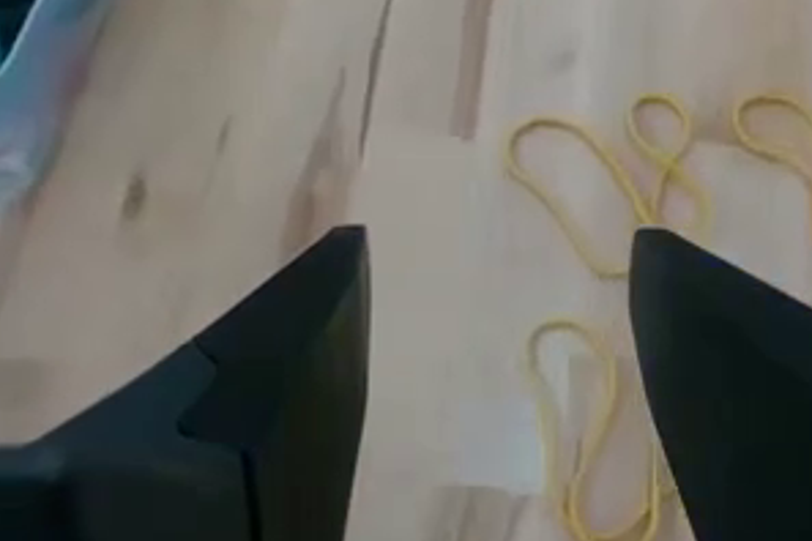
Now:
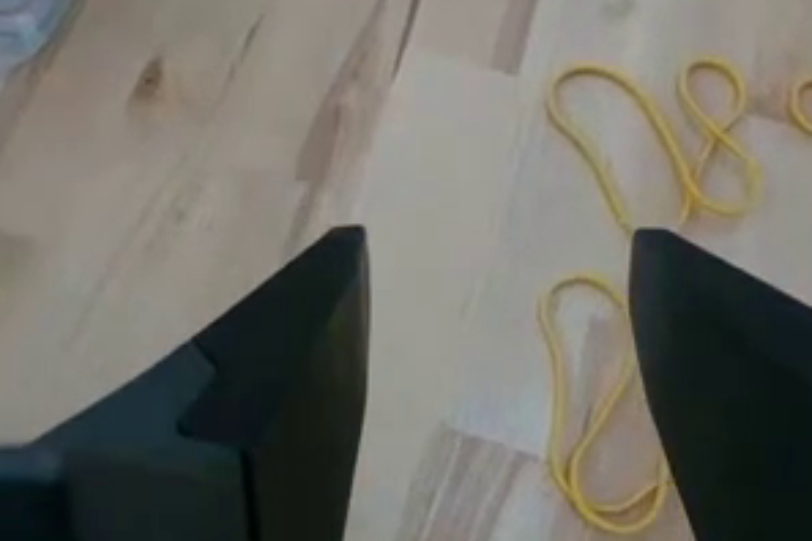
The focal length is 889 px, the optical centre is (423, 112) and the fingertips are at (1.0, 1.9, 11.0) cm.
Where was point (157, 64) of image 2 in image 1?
[139, 180]
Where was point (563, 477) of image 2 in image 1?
[562, 510]
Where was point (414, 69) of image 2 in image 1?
[377, 146]
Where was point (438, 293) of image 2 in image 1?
[426, 356]
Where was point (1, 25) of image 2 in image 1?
out of view
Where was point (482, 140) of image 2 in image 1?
[449, 205]
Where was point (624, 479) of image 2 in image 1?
[619, 506]
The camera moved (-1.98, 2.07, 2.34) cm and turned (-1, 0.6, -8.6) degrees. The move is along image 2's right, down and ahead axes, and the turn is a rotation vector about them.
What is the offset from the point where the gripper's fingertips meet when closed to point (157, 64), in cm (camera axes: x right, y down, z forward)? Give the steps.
In image 1: (139, 180)
Lens distortion: small
With the camera's turn undone = (139, 180) rotated by (1, -0.6, 8.6) degrees = (123, 121)
Parallax in y = 121 - 64 = 57 px
Pixels from centre = 121 - 112 = 9 px
Depth = (focal length · move down - pixels from centre · move ahead) / parallax = (889 · 2.07 - 9 · 2.34) / 57 = (1840.23 - 21.06) / 57 = 1819.17 / 57 = 31.9 cm
Right of the camera = (x - centre x) · depth / focal length = (157 - 423) · 31.9 / 889 = -9.5 cm
Down from the camera = (y - centre y) · depth / focal length = (64 - 112) · 31.9 / 889 = -1.7 cm
Offset = (right, down, depth) - fingertips = (-9.5, -1.7, 31.9) - (1.0, 1.9, 11.0) = (-10.5, -3.6, 20.9) cm
Between the fingers? no
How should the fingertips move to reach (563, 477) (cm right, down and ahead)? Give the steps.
In image 1: (562, 510)
Lens distortion: small
With the camera's turn undone = (562, 510) rotated by (1, -0.6, 8.6) degrees = (492, 507)
Parallax in x = 492 - 563 = -71 px
Pixels from centre = 492 - 423 = 69 px
Depth = (focal length · move right - pixels from centre · move ahead) / parallax = (889 · (-1.98) - 69 · 2.34) / (-71) = (-1760.22 - 161.46) / (-71) = -1921.68 / (-71) = 27.1 cm
Right of the camera = (x - centre x) · depth / focal length = (563 - 423) · 27.1 / 889 = 4.3 cm
Down from the camera = (y - centre y) · depth / focal length = (477 - 112) · 27.1 / 889 = 11.1 cm
Offset = (right, down, depth) - fingertips = (4.3, 11.1, 27.1) - (1.0, 1.9, 11.0) = (3.3, 9.2, 16.1) cm
Between the fingers? no
